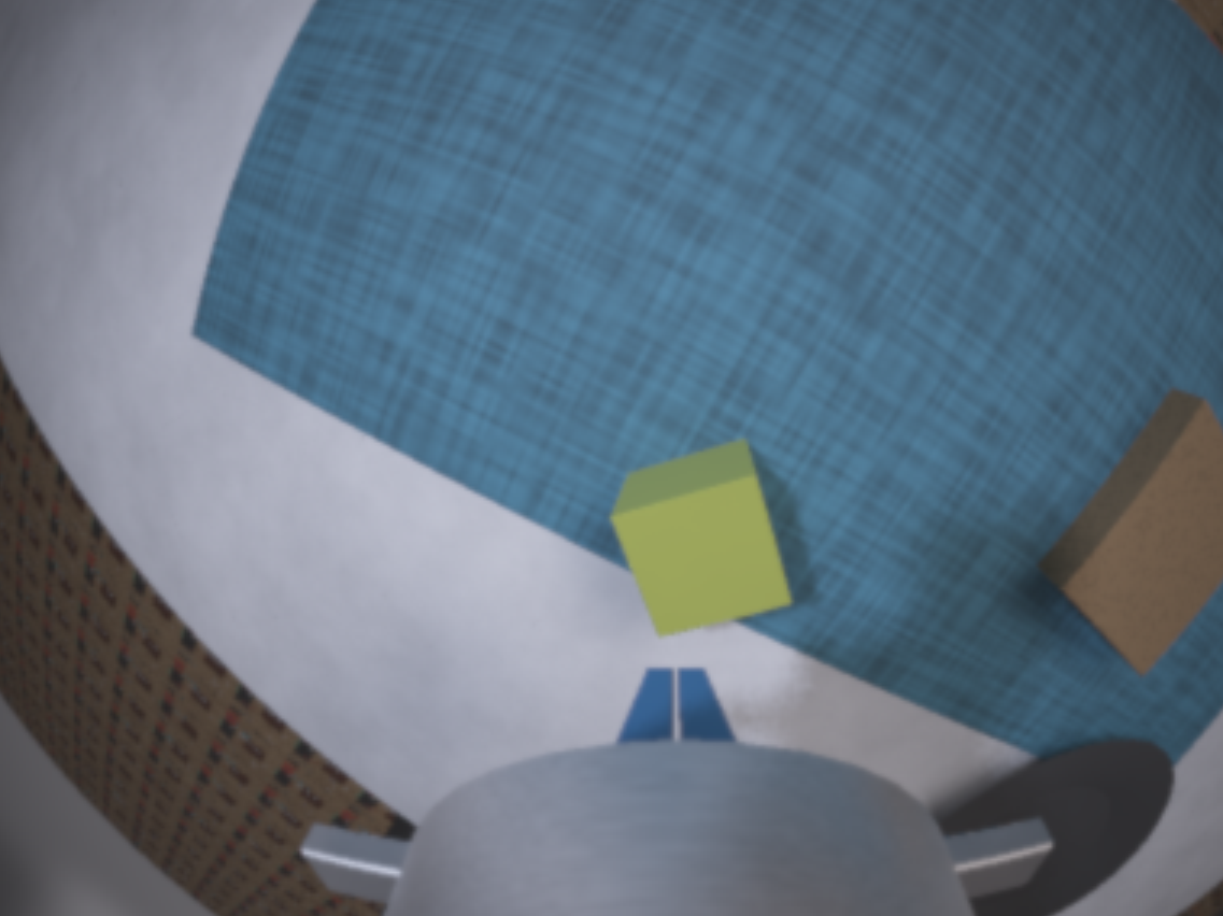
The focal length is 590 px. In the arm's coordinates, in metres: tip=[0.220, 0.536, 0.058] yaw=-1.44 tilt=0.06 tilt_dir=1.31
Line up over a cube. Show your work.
Cube: at (701, 540)
Spot straight below the gripper: (686, 535)
Gap right in the image: about 0.005 m
Gap up in the image: about -0.002 m
Image right, in the arm's axes = (cos(yaw), sin(yaw)) = (cos(-1.44), sin(-1.44)) = (0.130, -0.991)
Image up, in the arm's axes = (-sin(yaw), cos(yaw)) = (0.991, 0.130)
Move = gap right * image right + gap up * image up = 0.005 * (0.130, -0.991) + (-0.002) * (0.991, 0.130) = (-0.001, -0.005) m
New position = tip + move = (0.220, 0.536) + (-0.001, -0.005) = (0.219, 0.531) m
Distance to move = sqrt((-0.001)^2 + (-0.005)^2) = 0.005 m
Lined up to begin with (within 0.02 m)? 0.005 < 0.02, so yes
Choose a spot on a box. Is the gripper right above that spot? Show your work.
Box: at (1160, 533)
Spot straight below the gripper: (686, 535)
Gap right in the image: about 0.203 m
Gap up in the image: about -0.008 m
Image right, in the arm's axes = (cos(yaw), sin(yaw)) = (cos(-1.44), sin(-1.44)) = (0.130, -0.991)
Image up, in the arm's axes = (-sin(yaw), cos(yaw)) = (0.991, 0.130)
Move = gap right * image right + gap up * image up = 0.203 * (0.130, -0.991) + (-0.008) * (0.991, 0.130) = (0.018, -0.202) m
New position = tip + move = (0.220, 0.536) + (0.018, -0.202) = (0.238, 0.334) m
Distance to move = sqrt(0.018^2 + (-0.202)^2) = 0.203 m
Lined up (within 0.02 m)? 0.203 >= 0.02, so no
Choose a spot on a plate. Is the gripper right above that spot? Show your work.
Plate: at (1079, 820)
Spot straight below the gripper: (686, 535)
Gap right in the image: about 0.259 m
Gap up in the image: about -0.225 m
Image right, in the arm's axes = (cos(yaw), sin(yaw)) = (cos(-1.44), sin(-1.44)) = (0.130, -0.991)
Image up, in the arm's axes = (-sin(yaw), cos(yaw)) = (0.991, 0.130)
Move = gap right * image right + gap up * image up = 0.259 * (0.130, -0.991) + (-0.225) * (0.991, 0.130) = (-0.189, -0.286) m
New position = tip + move = (0.220, 0.536) + (-0.189, -0.286) = (0.031, 0.250) m
Distance to move = sqrt((-0.189)^2 + (-0.286)^2) = 0.343 m
Lined up (within 0.02 m)? 0.343 >= 0.02, so no
